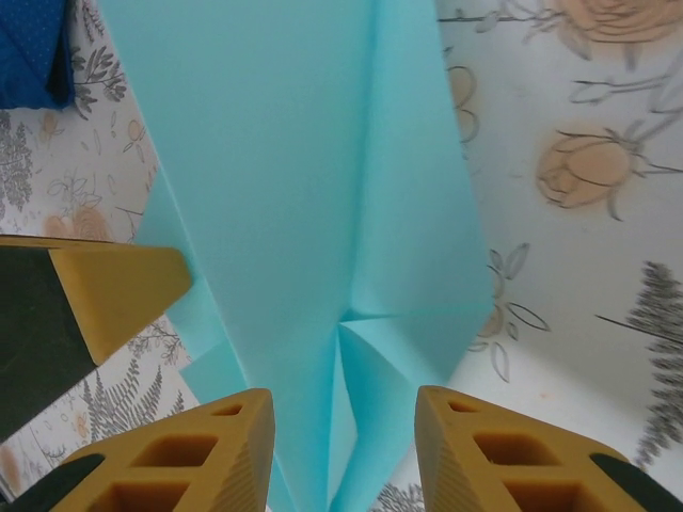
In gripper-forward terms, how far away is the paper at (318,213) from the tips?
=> ~0.046 metres
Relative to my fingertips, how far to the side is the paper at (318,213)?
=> left 0.008 metres
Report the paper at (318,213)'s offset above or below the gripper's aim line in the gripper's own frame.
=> up 0.029 metres
